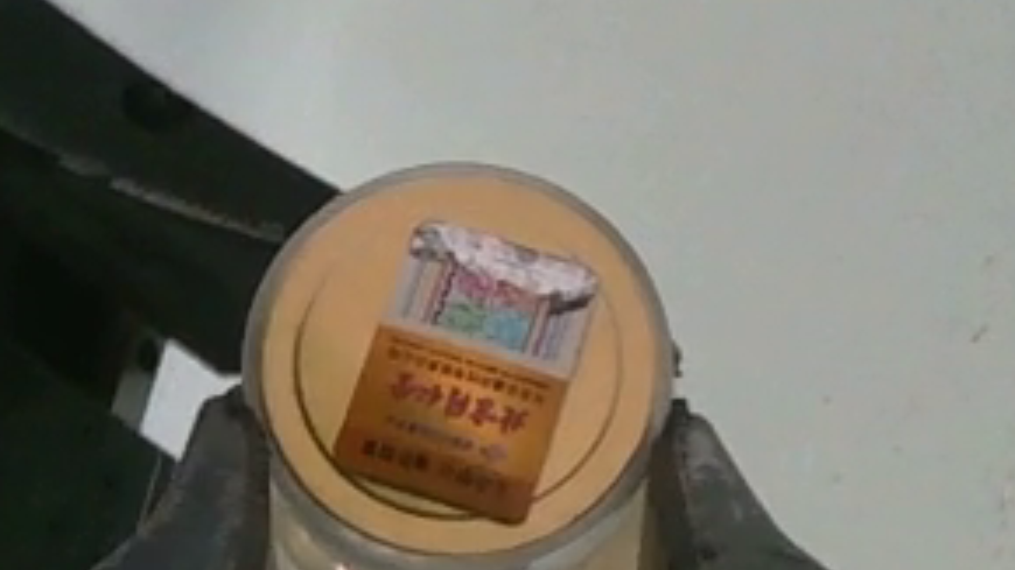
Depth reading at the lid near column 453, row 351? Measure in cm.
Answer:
13.8
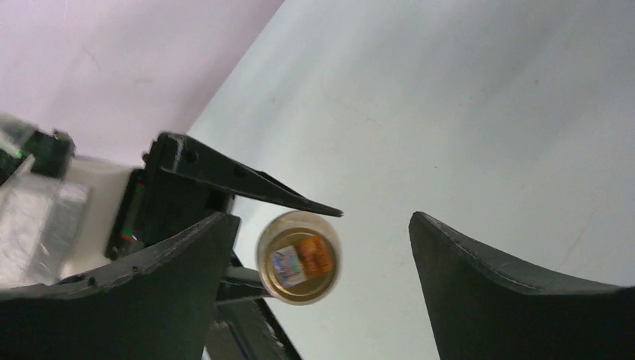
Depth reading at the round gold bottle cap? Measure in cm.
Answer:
15.9
